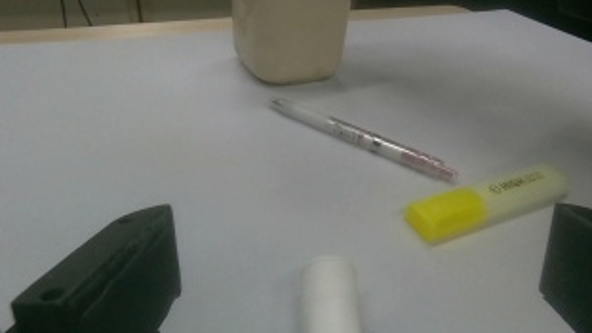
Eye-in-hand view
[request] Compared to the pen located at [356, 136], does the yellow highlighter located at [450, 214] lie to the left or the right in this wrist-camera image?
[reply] right
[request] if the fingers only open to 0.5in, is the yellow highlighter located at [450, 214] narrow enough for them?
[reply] No.
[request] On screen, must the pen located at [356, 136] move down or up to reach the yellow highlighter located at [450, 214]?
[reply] down
